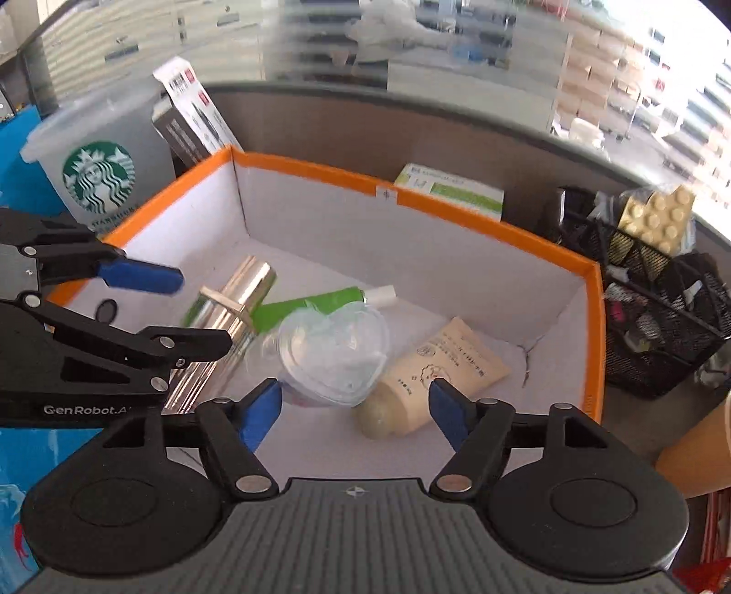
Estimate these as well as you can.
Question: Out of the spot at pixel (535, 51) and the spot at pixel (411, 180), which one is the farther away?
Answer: the spot at pixel (411, 180)

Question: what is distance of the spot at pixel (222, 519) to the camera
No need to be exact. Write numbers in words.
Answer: two inches

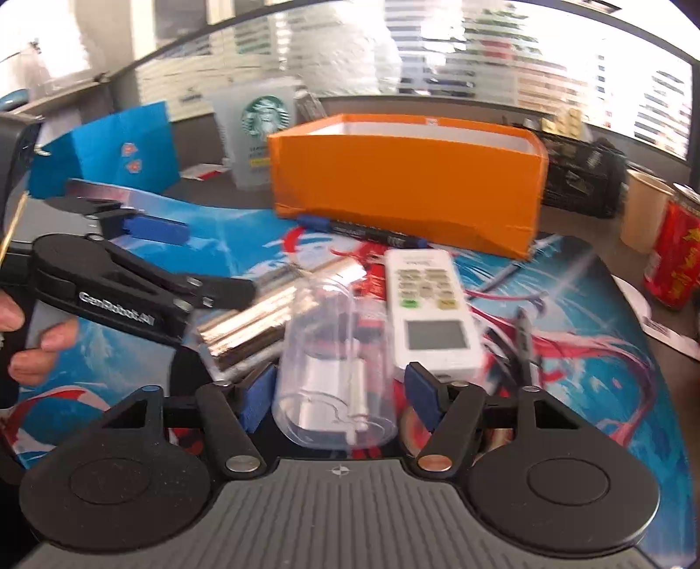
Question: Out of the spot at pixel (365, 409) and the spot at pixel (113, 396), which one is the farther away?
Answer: the spot at pixel (113, 396)

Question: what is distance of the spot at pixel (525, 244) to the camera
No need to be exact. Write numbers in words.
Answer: eleven inches

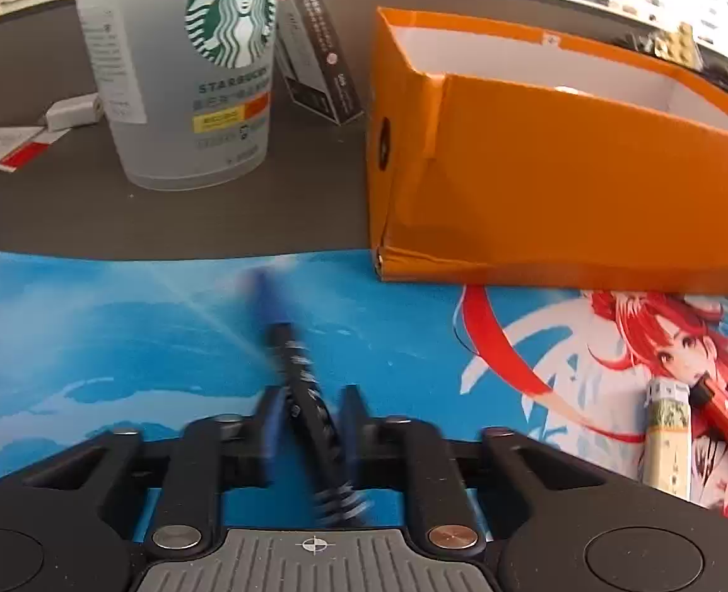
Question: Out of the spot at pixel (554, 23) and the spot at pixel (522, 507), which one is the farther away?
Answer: the spot at pixel (554, 23)

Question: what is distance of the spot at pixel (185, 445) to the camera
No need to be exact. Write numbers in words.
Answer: three inches

